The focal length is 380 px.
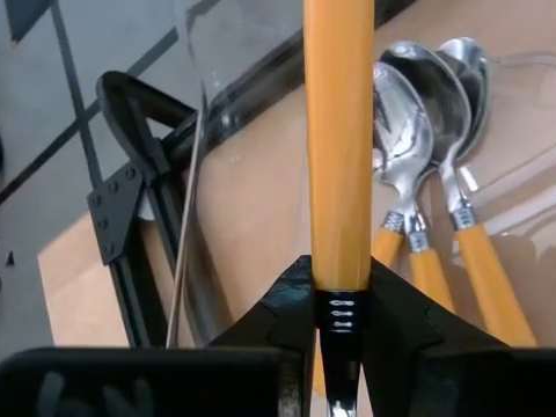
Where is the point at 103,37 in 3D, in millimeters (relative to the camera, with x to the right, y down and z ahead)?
(-861, -847, 1894)

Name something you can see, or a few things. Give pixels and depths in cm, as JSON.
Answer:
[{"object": "black frame rail", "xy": [137, 292], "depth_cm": 26.9}, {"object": "silver collar", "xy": [339, 312], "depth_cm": 8.6}, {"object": "orange-handled spoon", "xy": [339, 138], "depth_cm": 8.0}]

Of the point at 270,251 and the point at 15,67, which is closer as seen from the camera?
the point at 270,251

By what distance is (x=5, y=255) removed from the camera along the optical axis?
82.42 inches

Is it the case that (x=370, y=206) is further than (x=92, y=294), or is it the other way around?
(x=92, y=294)

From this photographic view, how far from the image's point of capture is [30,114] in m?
2.141

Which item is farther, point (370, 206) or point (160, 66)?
point (160, 66)

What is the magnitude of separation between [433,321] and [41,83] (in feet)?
8.393

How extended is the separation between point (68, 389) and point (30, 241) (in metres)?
2.326

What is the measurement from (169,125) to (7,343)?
228.0cm

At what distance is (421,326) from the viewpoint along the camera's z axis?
2.52 inches

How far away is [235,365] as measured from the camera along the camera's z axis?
1.38 inches

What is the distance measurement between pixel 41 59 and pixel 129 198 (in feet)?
7.841

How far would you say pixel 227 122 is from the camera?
258mm

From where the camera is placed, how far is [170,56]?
163.1 cm

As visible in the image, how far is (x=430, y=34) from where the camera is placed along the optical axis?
0.669 feet

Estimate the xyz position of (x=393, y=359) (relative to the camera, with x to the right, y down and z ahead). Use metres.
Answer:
(0.022, 0.028, 0.069)

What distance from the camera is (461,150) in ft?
0.592
